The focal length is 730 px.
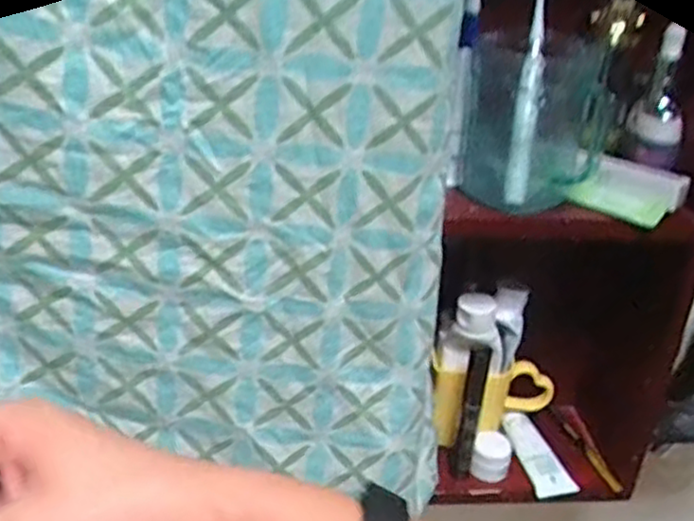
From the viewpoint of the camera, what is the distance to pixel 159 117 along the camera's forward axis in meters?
0.41

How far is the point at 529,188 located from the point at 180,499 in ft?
1.15

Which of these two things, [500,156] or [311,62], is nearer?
[311,62]

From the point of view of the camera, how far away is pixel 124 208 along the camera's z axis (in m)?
0.43

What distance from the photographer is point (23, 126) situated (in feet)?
1.33

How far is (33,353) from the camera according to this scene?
479 millimetres

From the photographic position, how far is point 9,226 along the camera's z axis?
43.5 cm

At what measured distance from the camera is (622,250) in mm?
598

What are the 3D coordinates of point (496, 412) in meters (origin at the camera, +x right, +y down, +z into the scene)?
(0.144, 0.146, 0.701)

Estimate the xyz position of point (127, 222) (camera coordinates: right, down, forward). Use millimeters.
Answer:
(-131, -23, 435)

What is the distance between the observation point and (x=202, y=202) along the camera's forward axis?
43.2 cm

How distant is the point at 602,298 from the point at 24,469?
51.9 centimetres

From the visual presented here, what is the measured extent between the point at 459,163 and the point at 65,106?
0.29 metres

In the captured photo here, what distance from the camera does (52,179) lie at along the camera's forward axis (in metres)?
0.42

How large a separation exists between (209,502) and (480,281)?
1.319ft

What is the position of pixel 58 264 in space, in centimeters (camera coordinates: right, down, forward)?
(-17.5, 0.3, 44.3)

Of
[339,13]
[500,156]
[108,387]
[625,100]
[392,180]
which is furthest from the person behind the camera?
[625,100]

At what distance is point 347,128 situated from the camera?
419mm

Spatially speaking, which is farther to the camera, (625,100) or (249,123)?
(625,100)

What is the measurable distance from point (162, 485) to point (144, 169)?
0.641 ft

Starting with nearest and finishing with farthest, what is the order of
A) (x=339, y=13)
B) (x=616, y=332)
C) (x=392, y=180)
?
1. (x=339, y=13)
2. (x=392, y=180)
3. (x=616, y=332)

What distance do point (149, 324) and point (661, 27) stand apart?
0.44m

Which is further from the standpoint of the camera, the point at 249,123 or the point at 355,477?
the point at 355,477
